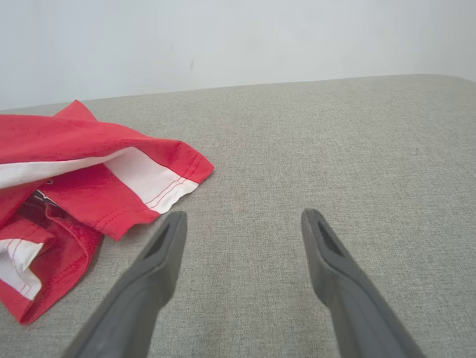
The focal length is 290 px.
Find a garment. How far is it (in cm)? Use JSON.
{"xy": [7, 188], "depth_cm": 18.0}
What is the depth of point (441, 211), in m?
0.211
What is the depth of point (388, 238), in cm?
19.7
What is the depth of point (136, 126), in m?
0.332
